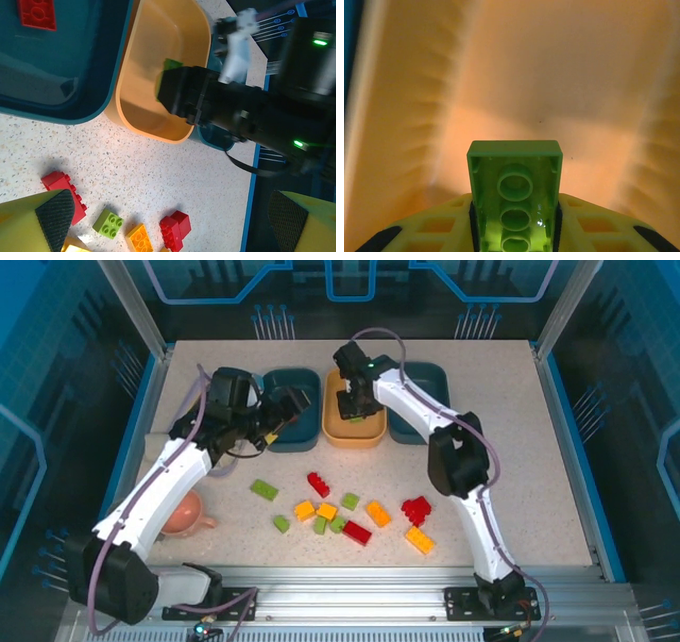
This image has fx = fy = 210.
Prompt: I'm trying to tell which is farther from the camera, the spot at pixel <289, 201> or the spot at pixel <93, 68>.
Response: The spot at pixel <93, 68>, I'd say.

Prompt: Please determine how far apart the red brick at <37, 13> and the spot at pixel <113, 122> are.
Response: Estimated: 163 millimeters.

Prompt: Tell me the distance from the viewpoint to the red brick at <37, 13>.
Response: I'd say 218 millimeters.

Prompt: What is the depth value of the spot at pixel <299, 157>?
Response: I'd estimate 179 millimeters.

Prompt: farther from camera: the spot at pixel <81, 26> or the spot at pixel <162, 119>?
Response: That would be the spot at pixel <162, 119>.

